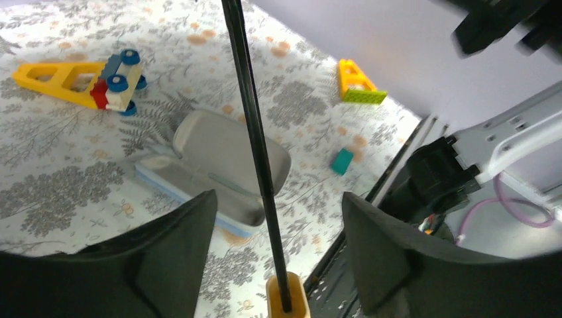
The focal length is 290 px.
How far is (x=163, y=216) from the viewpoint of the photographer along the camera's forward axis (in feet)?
0.349

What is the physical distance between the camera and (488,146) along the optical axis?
333 mm

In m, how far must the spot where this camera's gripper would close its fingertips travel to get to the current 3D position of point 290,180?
0.305

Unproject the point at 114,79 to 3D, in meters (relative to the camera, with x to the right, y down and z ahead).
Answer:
(-0.238, -0.117, 0.400)

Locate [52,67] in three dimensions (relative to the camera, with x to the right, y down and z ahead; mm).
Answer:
(-356, -147, 437)

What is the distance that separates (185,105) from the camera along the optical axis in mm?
488

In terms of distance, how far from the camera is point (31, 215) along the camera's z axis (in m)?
0.326

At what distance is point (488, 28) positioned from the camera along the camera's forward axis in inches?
5.64

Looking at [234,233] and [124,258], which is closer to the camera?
[124,258]

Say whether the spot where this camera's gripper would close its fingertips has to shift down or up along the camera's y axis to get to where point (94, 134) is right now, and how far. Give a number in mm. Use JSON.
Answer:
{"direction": "up", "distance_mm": 59}

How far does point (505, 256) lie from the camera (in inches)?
18.69

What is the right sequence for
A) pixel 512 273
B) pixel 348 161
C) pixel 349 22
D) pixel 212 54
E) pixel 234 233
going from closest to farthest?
pixel 512 273
pixel 234 233
pixel 348 161
pixel 212 54
pixel 349 22

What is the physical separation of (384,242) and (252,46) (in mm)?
631

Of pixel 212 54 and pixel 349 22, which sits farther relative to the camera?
pixel 349 22

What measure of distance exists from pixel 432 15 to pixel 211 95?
46.1 centimetres

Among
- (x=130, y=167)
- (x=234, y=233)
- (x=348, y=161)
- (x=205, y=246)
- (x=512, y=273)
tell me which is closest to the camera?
(x=512, y=273)

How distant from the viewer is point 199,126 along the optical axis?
0.432 metres

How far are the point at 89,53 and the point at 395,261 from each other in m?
0.602

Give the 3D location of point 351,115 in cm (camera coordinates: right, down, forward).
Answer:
(14.4, -9.6, 59.1)

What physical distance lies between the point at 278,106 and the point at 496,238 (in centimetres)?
45.6

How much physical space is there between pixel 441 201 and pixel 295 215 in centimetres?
19.7

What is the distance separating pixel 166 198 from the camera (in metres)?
0.383

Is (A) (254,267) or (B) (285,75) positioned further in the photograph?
(B) (285,75)

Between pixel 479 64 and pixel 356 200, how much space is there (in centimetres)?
59.8

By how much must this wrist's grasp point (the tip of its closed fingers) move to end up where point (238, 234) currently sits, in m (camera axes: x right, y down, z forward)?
(-0.051, 0.068, 0.192)

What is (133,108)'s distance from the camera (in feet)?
1.442

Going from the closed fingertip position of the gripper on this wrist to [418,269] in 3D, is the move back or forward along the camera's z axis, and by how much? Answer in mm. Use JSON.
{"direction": "back", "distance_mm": 81}
